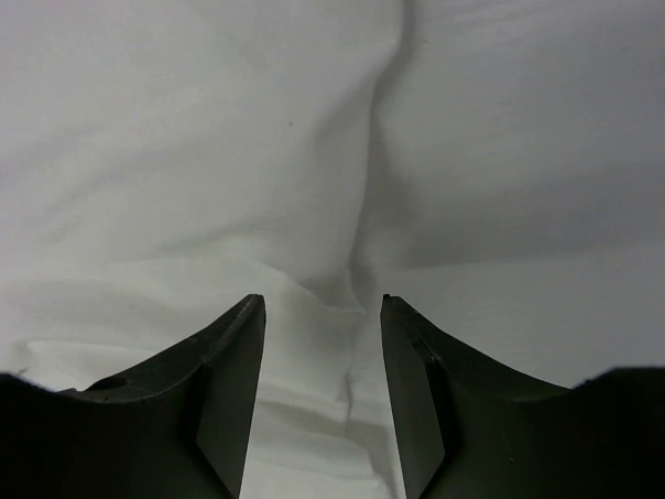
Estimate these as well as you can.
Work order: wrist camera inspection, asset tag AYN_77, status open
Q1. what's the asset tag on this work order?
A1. The asset tag is AYN_77.

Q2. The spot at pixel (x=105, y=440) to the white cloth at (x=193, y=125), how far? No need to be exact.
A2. 12 cm

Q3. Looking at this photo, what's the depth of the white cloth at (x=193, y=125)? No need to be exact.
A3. 14 cm

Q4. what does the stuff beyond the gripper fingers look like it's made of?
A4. It looks like soft, thin woven fabric.

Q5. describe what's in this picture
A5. Two black gripper fingers point at a rumpled, folded piece of white cloth on a pale surface.

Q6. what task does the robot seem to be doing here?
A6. Probably grasping or folding fabric

